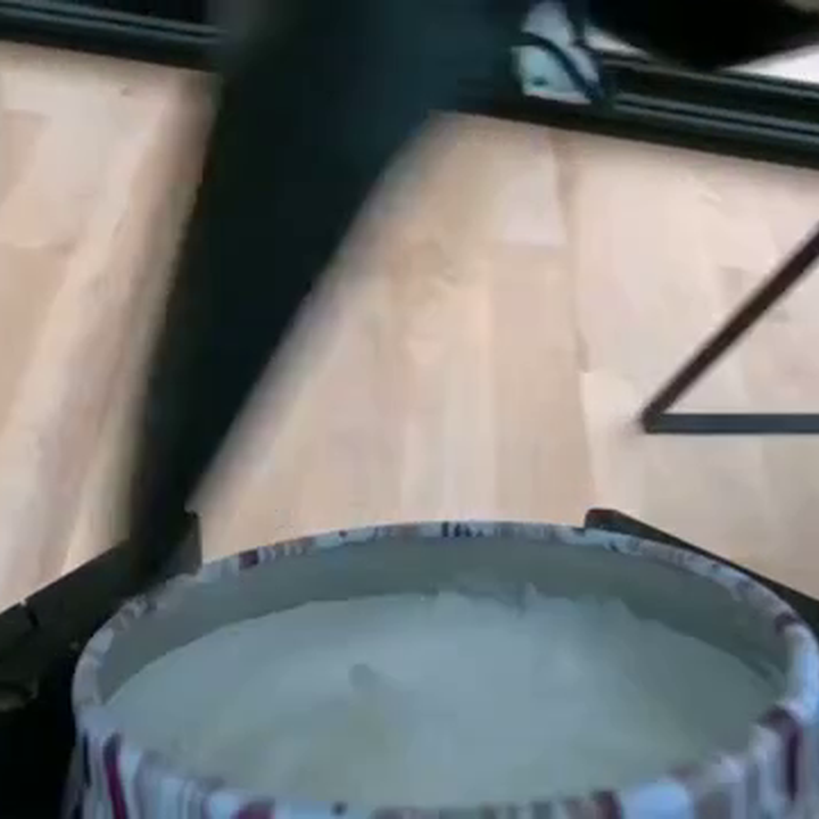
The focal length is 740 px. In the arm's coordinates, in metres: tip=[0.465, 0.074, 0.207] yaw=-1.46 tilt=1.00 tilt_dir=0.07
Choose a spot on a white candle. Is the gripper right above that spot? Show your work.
White candle: at (449, 672)
Spot straight below the gripper: (305, 787)
Error right in the picture ≈ 0.002 m
Error up in the picture ≈ -0.025 m (measured parallel to the ground, though from here the point appears above the landing spot)
Picture right, in the arm's axes = (cos(yaw), sin(yaw)) = (cos(-1.46), sin(-1.46)) = (0.111, -0.994)
Picture up, in the arm's axes = (-sin(yaw), cos(yaw)) = (0.994, 0.111)
Move = error right · picture right + error up · picture up = 0.002 · (0.111, -0.994) + (-0.025) · (0.994, 0.111) = (-0.025, -0.005) m
New position = tip + move = (0.465, 0.074) + (-0.025, -0.005) = (0.440, 0.069) m
Distance to move = √((-0.025)² + (-0.005)²) = 0.025 m
Lined up (within 0.02 m)? 0.025 ≥ 0.02, so no
